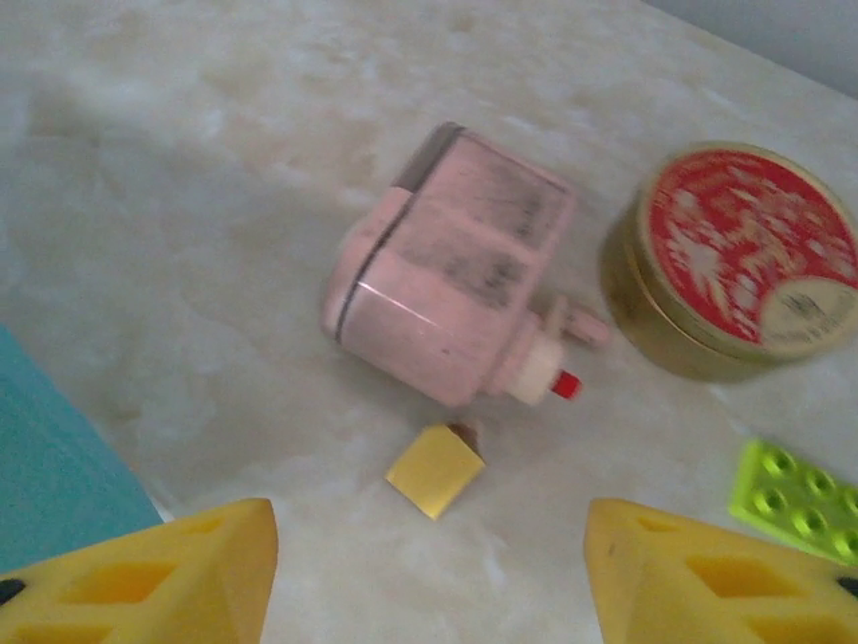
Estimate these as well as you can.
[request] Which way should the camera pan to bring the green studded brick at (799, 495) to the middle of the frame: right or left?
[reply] right
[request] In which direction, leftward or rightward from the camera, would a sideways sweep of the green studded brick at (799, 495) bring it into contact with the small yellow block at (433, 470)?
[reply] leftward
